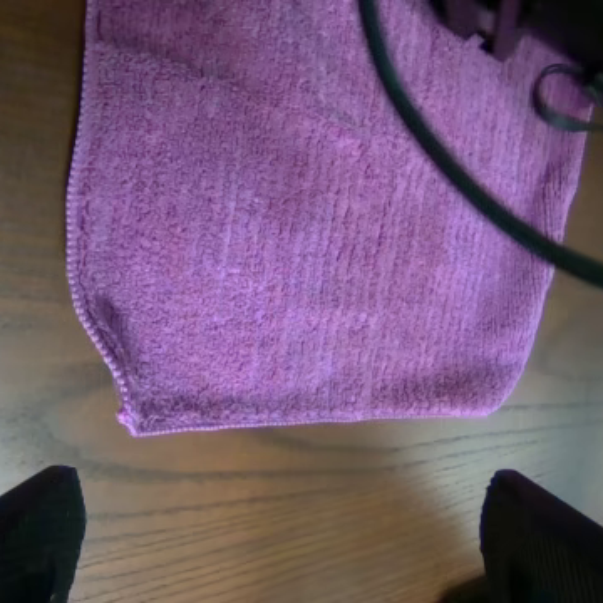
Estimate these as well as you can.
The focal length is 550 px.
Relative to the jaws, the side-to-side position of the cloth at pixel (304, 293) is 0.5 in to the right.
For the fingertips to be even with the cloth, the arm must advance 6.7 in.
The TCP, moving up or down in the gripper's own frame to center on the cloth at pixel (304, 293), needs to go 1.6 in down.
